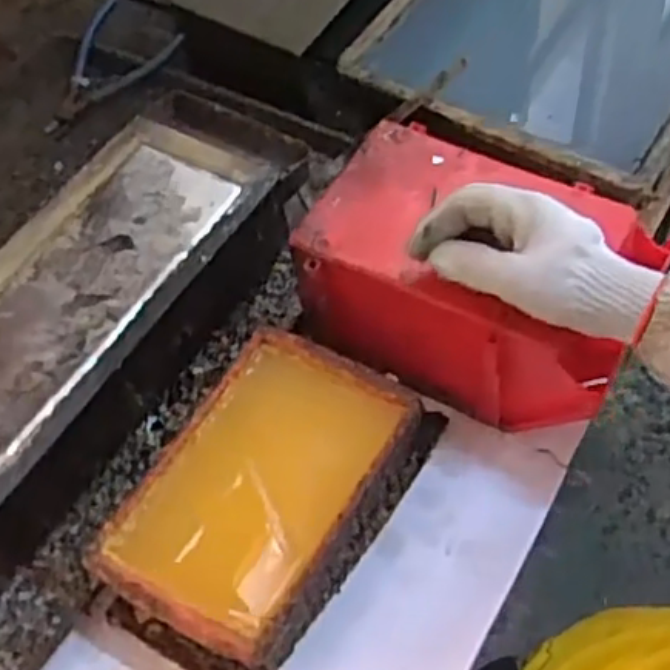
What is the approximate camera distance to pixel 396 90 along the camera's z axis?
2.546 feet

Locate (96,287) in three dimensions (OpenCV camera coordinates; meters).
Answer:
(-0.165, -0.033, 0.667)

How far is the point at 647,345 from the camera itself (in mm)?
515

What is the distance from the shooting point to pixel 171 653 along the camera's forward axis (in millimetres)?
597

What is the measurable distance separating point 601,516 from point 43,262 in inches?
40.09

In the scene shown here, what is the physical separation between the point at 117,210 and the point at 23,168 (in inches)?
7.78

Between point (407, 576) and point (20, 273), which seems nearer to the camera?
point (407, 576)

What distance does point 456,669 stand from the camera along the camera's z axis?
1.866 feet

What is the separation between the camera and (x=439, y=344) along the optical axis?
619 millimetres

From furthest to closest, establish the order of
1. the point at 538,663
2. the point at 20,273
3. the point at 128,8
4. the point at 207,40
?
the point at 128,8 > the point at 207,40 > the point at 20,273 > the point at 538,663

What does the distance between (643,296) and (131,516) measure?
0.342m

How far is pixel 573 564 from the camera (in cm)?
138.0

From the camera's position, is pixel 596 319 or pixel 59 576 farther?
pixel 59 576

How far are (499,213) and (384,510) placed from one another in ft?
0.727

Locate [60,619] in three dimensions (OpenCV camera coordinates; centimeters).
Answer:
(-17.7, 18.6, 62.0)

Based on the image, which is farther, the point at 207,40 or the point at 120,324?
the point at 207,40

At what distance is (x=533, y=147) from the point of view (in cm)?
72.1

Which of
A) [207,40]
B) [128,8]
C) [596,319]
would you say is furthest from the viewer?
[128,8]

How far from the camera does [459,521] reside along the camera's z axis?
62.3cm

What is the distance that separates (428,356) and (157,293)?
0.632 ft

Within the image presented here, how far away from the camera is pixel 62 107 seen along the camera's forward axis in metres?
0.872

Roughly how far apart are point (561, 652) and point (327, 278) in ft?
0.964

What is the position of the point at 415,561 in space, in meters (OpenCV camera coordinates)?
(0.054, 0.152, 0.613)
